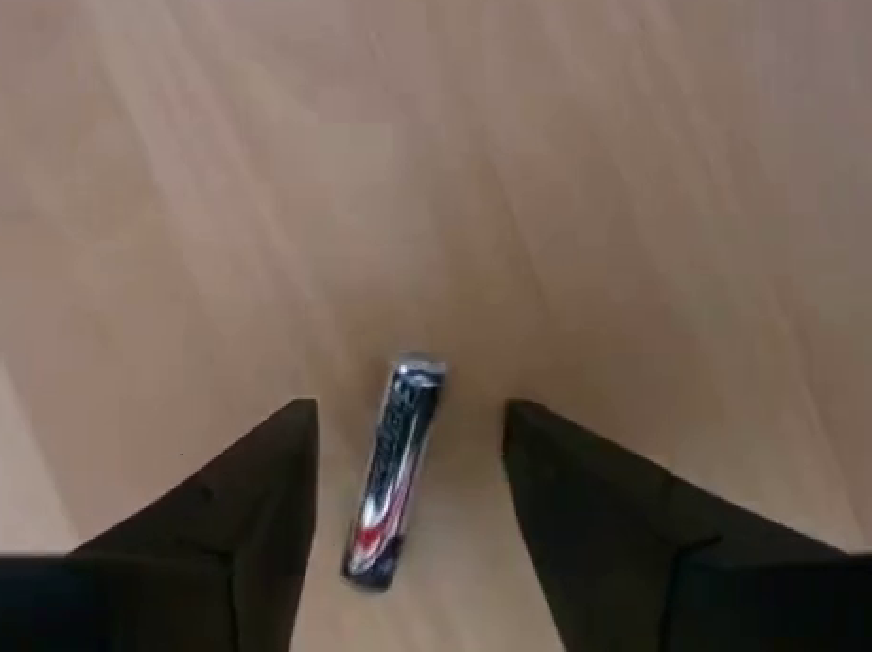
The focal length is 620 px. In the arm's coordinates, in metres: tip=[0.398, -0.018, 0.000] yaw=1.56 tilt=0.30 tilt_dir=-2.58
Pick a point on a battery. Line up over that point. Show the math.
Battery: pixel (388, 467)
Where the gripper would land: (427, 425)
Gap right in the image ≈ -0.007 m
Gap up in the image ≈ -0.008 m
Image right, in the arm's axes = (cos(yaw), sin(yaw)) = (cos(1.56), sin(1.56)) = (0.011, 1.000)
Image up, in the arm's axes = (-sin(yaw), cos(yaw)) = (-1.000, 0.011)
Move = gap right · image right + gap up · image up = -0.007 · (0.011, 1.000) + (-0.008) · (-1.000, 0.011) = (0.008, -0.007) m
Goal = tip + move = (0.398, -0.018) + (0.008, -0.007) = (0.406, -0.025) m
Distance to move = √(0.008² + (-0.007)²) = 0.011 m
Lined up before moving (within 0.02 m)? 0.011 < 0.02, so yes
